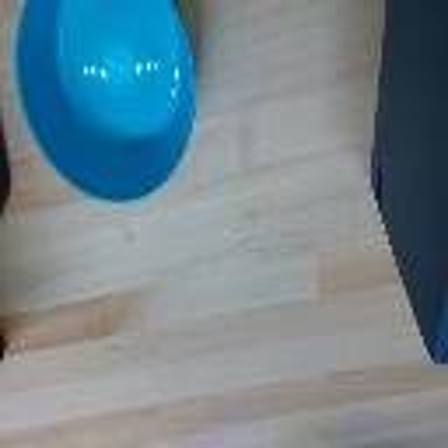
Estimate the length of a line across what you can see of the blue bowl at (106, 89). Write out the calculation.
Actual span ≈ 12.0 cm
Edge pixels: (22, 101), (194, 101)
Span in the image = 194 − 22 = 172 px
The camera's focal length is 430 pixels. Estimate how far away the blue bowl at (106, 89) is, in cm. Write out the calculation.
Distance from the camera = focal length × actual span ÷ span in the image = 430 × 12.0 ÷ 172 = 30.0 cm
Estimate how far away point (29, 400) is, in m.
0.445
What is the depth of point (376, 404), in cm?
44.7
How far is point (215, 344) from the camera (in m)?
0.422
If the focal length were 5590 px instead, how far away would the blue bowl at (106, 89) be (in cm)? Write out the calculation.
Distance from the camera = focal length × actual span ÷ span in the image = 5590 × 12.0 ÷ 172 = 390.0 cm
